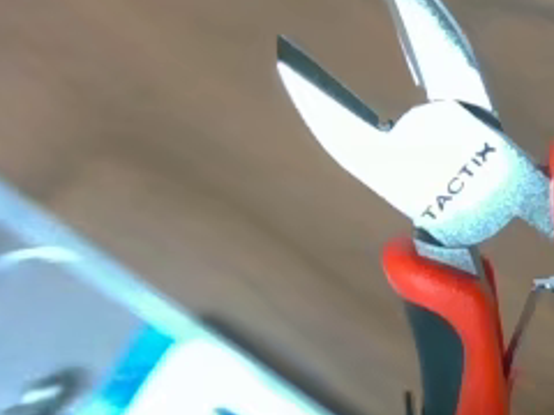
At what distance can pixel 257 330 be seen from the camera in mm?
423

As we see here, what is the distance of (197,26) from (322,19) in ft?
0.236

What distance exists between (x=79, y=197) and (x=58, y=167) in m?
0.021

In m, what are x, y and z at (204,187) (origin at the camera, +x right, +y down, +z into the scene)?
(-0.038, -0.011, 0.442)

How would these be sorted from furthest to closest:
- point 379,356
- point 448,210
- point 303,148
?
1. point 303,148
2. point 379,356
3. point 448,210

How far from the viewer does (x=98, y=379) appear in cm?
43.0

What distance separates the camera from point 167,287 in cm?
43.4

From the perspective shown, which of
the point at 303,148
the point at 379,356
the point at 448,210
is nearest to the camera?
the point at 448,210

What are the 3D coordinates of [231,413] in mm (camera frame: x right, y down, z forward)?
(-21, 106, 396)

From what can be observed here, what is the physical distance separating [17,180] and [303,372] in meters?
0.190

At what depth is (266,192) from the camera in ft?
1.433

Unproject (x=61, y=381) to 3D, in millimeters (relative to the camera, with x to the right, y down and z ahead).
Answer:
(-111, 93, 433)

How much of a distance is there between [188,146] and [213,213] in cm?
4.1

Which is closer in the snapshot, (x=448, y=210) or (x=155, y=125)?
(x=448, y=210)

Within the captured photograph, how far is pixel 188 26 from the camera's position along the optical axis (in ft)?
1.509

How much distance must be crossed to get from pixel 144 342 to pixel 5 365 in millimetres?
72

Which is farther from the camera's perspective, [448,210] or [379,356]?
[379,356]

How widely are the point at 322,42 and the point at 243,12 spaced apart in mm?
49

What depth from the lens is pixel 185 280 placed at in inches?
17.07

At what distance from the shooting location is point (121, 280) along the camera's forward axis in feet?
1.438

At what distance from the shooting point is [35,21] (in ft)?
1.546

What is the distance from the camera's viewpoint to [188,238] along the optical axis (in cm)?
43.7
